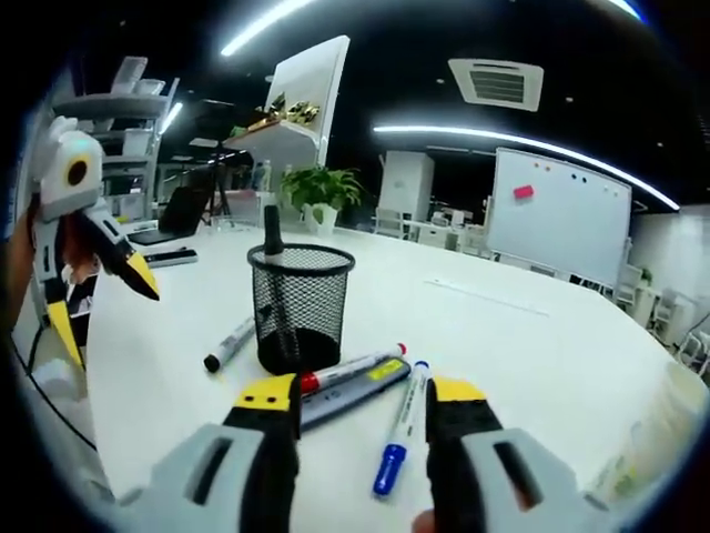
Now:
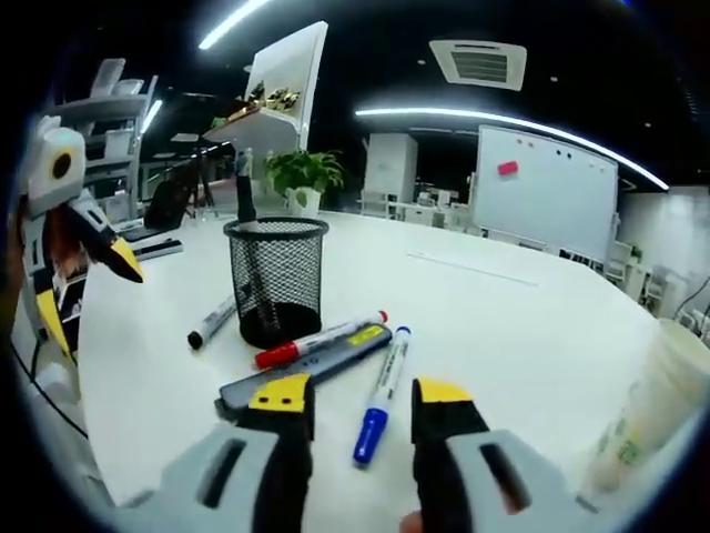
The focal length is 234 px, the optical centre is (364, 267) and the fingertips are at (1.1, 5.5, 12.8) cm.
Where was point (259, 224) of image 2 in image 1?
[284, 256]
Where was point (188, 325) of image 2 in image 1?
[203, 345]
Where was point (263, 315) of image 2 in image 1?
[284, 346]
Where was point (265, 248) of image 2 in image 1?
[292, 282]
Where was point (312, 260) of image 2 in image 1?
[337, 295]
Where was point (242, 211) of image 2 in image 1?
[269, 244]
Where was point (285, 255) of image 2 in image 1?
[311, 291]
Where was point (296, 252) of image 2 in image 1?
[323, 288]
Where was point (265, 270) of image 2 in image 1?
[290, 304]
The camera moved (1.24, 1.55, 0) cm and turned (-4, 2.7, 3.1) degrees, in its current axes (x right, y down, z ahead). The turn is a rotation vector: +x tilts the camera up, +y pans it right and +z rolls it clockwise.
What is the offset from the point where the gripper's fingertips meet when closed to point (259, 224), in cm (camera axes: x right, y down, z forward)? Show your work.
Same point in image 1: (284, 256)
Lens distortion: too large to triangulate
Estimated depth ≈ 20.9 cm
Right of the camera ≈ -10.3 cm
Down from the camera ≈ -4.1 cm
Offset = (right, down, depth) - fingertips = (-10.3, -4.1, 20.9) - (1.1, 5.5, 12.8) = (-11.4, -9.6, 8.1) cm
Between the fingers? no
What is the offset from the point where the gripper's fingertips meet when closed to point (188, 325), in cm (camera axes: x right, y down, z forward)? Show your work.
Same point in image 1: (203, 345)
Lens distortion: too large to triangulate
Estimated depth ≈ 18.0 cm
Right of the camera ≈ -17.7 cm
Down from the camera ≈ 5.9 cm
Offset = (right, down, depth) - fingertips = (-17.7, 5.9, 18.0) - (1.1, 5.5, 12.8) = (-18.8, 0.4, 5.2) cm
Between the fingers? no
